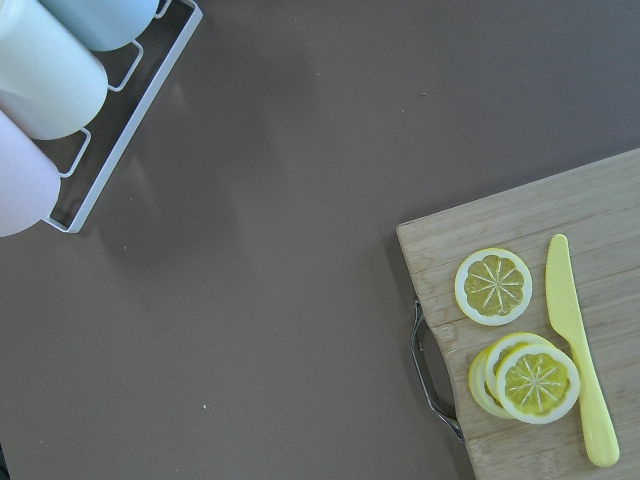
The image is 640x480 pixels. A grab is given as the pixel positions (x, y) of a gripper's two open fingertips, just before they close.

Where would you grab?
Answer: [[484, 426], [553, 328]]

